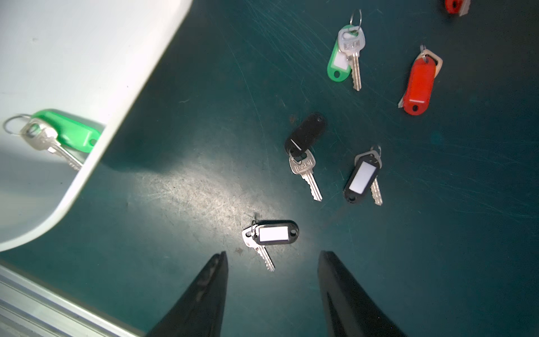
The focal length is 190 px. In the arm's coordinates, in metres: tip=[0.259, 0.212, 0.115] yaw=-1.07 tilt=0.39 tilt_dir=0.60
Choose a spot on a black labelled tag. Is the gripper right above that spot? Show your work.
Black labelled tag: pixel (274, 234)
Going straight down, the gripper lands at: (277, 208)
Error right in the image ≈ -0.004 m
Error up in the image ≈ -0.025 m
Image right, in the arm's axes = (cos(yaw), sin(yaw)) = (cos(-1.07), sin(-1.07)) = (0.480, -0.877)
Image up, in the arm's axes = (-sin(yaw), cos(yaw)) = (0.877, 0.480)
Move = error right × image right + error up × image up = -0.004 × (0.480, -0.877) + (-0.025) × (0.877, 0.480) = (-0.024, -0.008) m
New position = tip + move = (0.259, 0.212) + (-0.024, -0.008) = (0.235, 0.204) m
Distance to move = √((-0.024)² + (-0.008)²) = 0.025 m
Lined up (within 0.02 m)? 0.025 ≥ 0.02, so no
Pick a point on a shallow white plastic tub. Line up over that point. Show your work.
Shallow white plastic tub: pixel (73, 43)
Going straight down, the gripper lands at: (277, 208)
Error right in the image ≈ -0.187 m
Error up in the image ≈ 0.147 m
Image right, in the arm's axes = (cos(yaw), sin(yaw)) = (cos(-1.07), sin(-1.07)) = (0.480, -0.877)
Image up, in the arm's axes = (-sin(yaw), cos(yaw)) = (0.877, 0.480)
Move = error right × image right + error up × image up = -0.187 × (0.480, -0.877) + 0.147 × (0.877, 0.480) = (0.039, 0.235) m
New position = tip + move = (0.259, 0.212) + (0.039, 0.235) = (0.298, 0.447) m
Distance to move = √(0.039² + 0.235²) = 0.238 m
Lined up already (within 0.02 m)? 0.238 ≥ 0.02, so no
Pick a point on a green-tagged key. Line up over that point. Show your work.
Green-tagged key: pixel (342, 57)
Going straight down, the gripper lands at: (277, 208)
Error right in the image ≈ 0.061 m
Error up in the image ≈ 0.140 m
Image right, in the arm's axes = (cos(yaw), sin(yaw)) = (cos(-1.07), sin(-1.07)) = (0.480, -0.877)
Image up, in the arm's axes = (-sin(yaw), cos(yaw)) = (0.877, 0.480)
Move = error right × image right + error up × image up = 0.061 × (0.480, -0.877) + 0.140 × (0.877, 0.480) = (0.152, 0.014) m
New position = tip + move = (0.259, 0.212) + (0.152, 0.014) = (0.411, 0.226) m
Distance to move = √(0.152² + 0.014²) = 0.153 m
Lined up already (within 0.02 m)? 0.153 ≥ 0.02, so no
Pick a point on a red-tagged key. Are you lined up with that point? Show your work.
Red-tagged key: pixel (420, 84)
Going straight down, the gripper lands at: (277, 208)
Error right in the image ≈ 0.131 m
Error up in the image ≈ 0.115 m
Image right, in the arm's axes = (cos(yaw), sin(yaw)) = (cos(-1.07), sin(-1.07)) = (0.480, -0.877)
Image up, in the arm's axes = (-sin(yaw), cos(yaw)) = (0.877, 0.480)
Move = error right × image right + error up × image up = 0.131 × (0.480, -0.877) + 0.115 × (0.877, 0.480) = (0.164, -0.060) m
New position = tip + move = (0.259, 0.212) + (0.164, -0.060) = (0.423, 0.152) m
Distance to move = √(0.164² + (-0.060)²) = 0.175 m
Lined up (within 0.02 m)? 0.175 ≥ 0.02, so no
